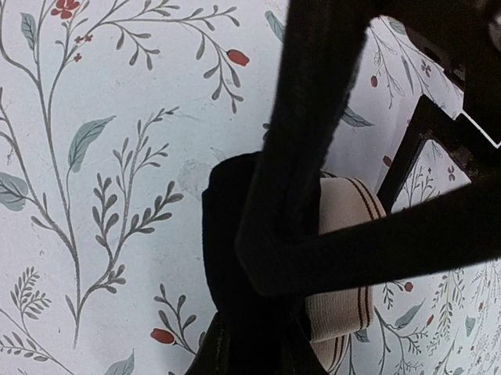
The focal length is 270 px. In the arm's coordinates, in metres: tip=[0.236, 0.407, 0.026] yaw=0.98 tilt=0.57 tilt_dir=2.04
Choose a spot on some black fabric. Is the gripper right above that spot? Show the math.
Black fabric: at (263, 331)
Going straight down, the gripper lands at: (255, 321)
Offset right in the image ≈ -0.003 m
Offset up in the image ≈ 0.006 m, ignoring height (the point only appears below the landing spot because of the viewpoint)
Image right, in the arm's axes = (cos(yaw), sin(yaw)) = (cos(0.98), sin(0.98)) = (0.557, 0.830)
Image up, in the arm's axes = (-sin(yaw), cos(yaw)) = (-0.830, 0.557)
Move = offset right · image right + offset up · image up = -0.003 · (0.557, 0.830) + 0.006 · (-0.830, 0.557) = (-0.007, 0.001) m
New position = tip + move = (0.236, 0.407) + (-0.007, 0.001) = (0.229, 0.408) m
Length of the move = √((-0.007)² + 0.001²) = 0.007 m
Lined up (within 0.02 m)? 0.007 < 0.02, so yes
